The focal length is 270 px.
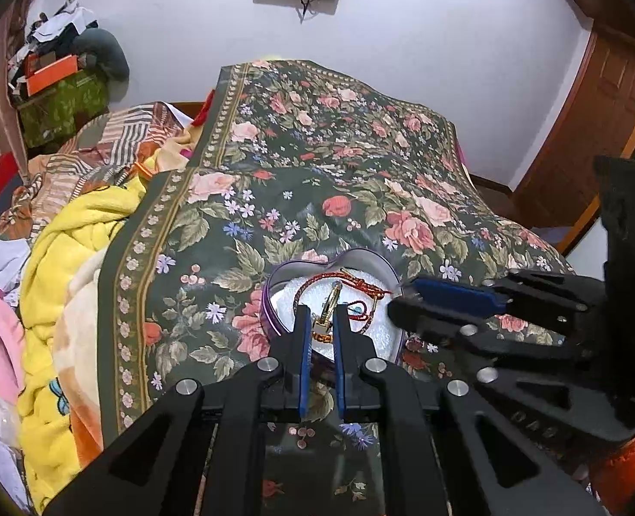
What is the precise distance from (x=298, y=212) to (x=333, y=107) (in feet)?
1.605

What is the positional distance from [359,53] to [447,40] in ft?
1.776

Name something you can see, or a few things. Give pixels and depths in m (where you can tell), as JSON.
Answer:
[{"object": "heart-shaped tin", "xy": [275, 281], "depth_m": 0.175}, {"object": "red cord bracelet", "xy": [349, 281]}, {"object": "gold ring", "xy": [330, 300]}]

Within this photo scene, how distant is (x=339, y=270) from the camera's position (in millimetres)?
196

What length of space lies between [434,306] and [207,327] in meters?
0.144

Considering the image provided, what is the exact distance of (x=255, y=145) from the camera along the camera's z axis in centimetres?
42.5

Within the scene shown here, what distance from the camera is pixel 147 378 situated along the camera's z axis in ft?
0.466

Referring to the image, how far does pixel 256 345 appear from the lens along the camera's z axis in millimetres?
167

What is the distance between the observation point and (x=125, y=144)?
59.7 centimetres

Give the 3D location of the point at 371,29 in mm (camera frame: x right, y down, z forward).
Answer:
(269, -1170, 962)

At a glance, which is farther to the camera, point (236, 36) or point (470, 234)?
point (236, 36)

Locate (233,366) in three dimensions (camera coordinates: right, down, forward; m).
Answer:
(-0.054, 0.071, 0.156)

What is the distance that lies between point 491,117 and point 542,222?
91.9 centimetres

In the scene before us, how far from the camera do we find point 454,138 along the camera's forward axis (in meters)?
0.734

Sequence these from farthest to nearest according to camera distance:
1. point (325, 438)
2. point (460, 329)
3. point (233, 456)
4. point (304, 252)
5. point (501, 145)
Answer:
point (501, 145), point (304, 252), point (325, 438), point (460, 329), point (233, 456)

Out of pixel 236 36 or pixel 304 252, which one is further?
pixel 236 36

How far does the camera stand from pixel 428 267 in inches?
9.08

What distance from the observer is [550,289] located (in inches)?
4.35
